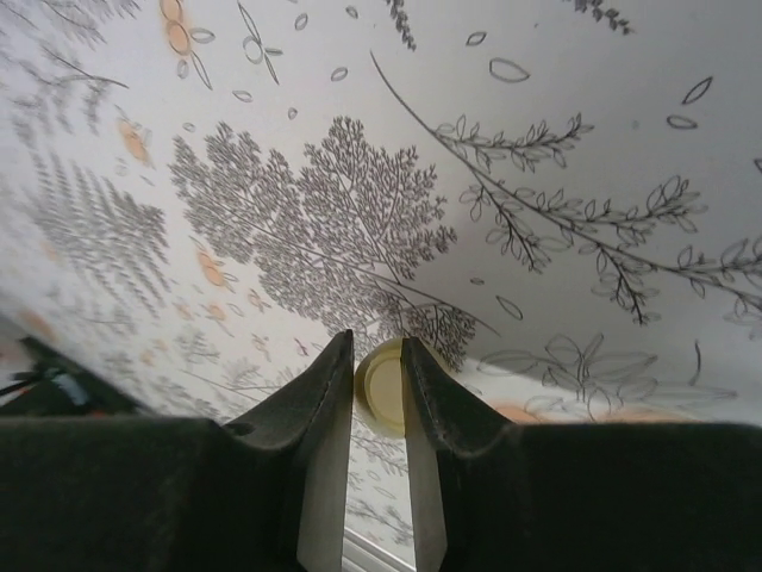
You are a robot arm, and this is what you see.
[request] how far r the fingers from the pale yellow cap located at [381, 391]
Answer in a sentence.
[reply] The straight-line distance between the gripper tips and the pale yellow cap located at [381, 391] is 1.6 centimetres.
